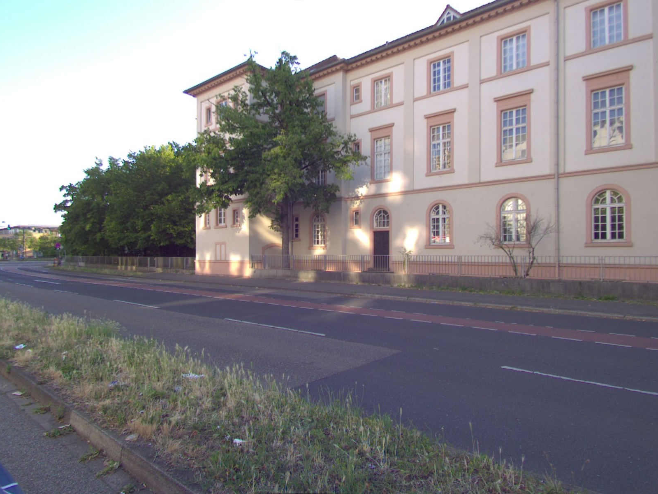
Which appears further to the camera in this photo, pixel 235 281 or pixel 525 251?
pixel 235 281

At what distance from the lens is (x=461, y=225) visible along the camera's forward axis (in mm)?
21017

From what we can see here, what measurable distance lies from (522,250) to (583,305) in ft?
22.5

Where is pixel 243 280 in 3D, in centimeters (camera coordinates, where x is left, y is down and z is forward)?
(517, 194, 2433)

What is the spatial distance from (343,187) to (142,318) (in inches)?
687

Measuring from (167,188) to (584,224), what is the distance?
93.6 feet

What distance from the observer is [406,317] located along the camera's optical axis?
409 inches

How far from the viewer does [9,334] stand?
6328mm

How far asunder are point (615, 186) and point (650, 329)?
10.1 m

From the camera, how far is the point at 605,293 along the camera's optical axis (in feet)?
45.3

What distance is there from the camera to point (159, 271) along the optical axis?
107 ft

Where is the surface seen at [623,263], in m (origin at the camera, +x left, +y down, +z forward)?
(-11.55, 0.62, 16.99)

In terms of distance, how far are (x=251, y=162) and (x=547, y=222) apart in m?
14.7

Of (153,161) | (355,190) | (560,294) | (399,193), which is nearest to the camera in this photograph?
(560,294)

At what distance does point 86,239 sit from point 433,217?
34230 millimetres

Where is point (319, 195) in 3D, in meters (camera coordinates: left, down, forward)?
(0.55, -2.79, 22.86)

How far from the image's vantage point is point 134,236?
32427mm

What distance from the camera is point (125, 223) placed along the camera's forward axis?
116 feet

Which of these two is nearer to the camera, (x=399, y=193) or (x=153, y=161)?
(x=399, y=193)

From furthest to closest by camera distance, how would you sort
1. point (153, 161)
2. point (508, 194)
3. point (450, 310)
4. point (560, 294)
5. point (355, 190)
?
point (153, 161)
point (355, 190)
point (508, 194)
point (560, 294)
point (450, 310)

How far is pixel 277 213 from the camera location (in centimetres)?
2395

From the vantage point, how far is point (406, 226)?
22908 mm

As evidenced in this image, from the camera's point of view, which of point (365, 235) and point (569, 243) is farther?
point (365, 235)
